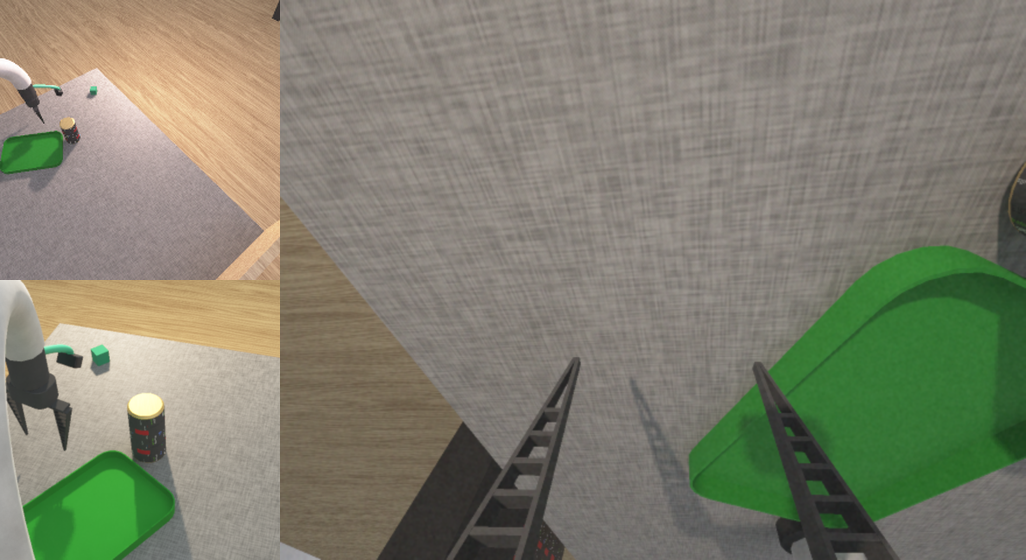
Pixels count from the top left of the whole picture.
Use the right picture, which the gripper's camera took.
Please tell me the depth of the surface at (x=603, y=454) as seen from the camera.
272mm
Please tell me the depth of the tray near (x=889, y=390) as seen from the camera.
198mm
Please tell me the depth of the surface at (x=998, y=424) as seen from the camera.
210mm
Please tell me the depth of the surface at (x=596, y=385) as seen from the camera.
216mm
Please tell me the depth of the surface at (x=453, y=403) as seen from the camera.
240mm
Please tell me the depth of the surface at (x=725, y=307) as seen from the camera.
170mm
